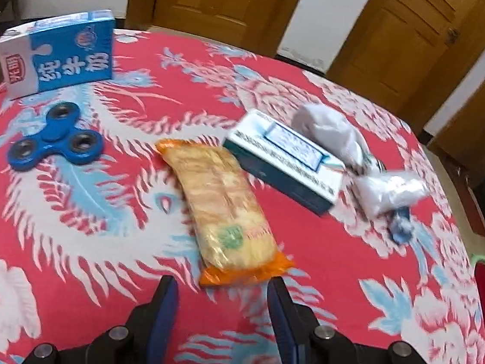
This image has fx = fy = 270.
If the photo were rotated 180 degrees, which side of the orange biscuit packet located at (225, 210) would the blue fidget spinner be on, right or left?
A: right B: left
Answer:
A: right
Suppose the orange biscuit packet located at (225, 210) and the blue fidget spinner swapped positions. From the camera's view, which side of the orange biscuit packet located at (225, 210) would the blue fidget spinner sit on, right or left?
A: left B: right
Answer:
B: right
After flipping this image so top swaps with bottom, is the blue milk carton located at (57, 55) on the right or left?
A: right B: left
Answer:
B: left
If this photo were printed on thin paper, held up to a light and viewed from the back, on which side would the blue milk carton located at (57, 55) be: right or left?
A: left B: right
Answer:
B: right
